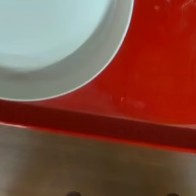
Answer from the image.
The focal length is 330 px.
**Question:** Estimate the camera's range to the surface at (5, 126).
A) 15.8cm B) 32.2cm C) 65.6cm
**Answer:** B) 32.2cm

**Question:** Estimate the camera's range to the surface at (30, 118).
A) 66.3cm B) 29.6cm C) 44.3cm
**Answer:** B) 29.6cm

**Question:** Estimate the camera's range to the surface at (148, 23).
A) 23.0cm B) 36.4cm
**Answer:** A) 23.0cm

